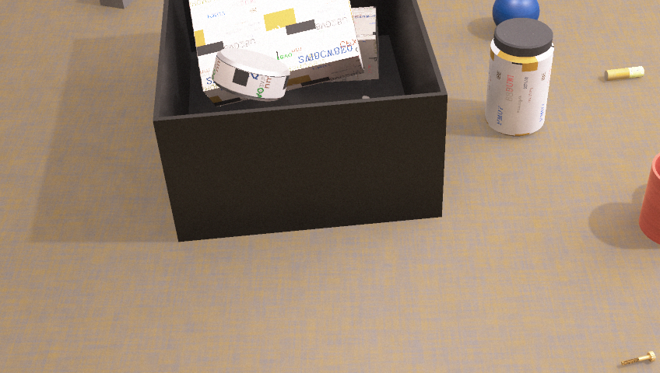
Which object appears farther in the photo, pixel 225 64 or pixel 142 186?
pixel 142 186

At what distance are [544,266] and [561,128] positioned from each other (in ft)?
0.81

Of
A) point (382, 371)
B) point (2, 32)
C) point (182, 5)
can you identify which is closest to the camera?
point (382, 371)

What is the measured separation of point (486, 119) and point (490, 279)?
0.27m

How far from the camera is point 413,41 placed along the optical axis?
43.42 inches

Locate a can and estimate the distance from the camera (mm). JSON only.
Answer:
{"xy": [250, 74], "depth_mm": 1001}

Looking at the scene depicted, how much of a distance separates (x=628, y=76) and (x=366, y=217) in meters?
0.45

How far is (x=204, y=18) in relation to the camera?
43.98 inches

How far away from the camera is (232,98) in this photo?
3.717 ft

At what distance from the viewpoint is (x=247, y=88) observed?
3.301 feet

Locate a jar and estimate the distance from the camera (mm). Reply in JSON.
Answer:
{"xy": [518, 76], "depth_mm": 1091}

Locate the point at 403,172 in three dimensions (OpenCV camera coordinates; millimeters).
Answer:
(80, -15, 1002)

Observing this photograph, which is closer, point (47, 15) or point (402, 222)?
point (402, 222)

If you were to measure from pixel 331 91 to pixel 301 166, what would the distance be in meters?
0.28

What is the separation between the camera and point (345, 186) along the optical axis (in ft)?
3.31

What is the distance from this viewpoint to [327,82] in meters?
1.26

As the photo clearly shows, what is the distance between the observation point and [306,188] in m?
1.00

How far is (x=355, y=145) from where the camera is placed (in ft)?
3.19

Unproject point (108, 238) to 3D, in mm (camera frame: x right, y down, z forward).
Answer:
(-252, 60, 1047)
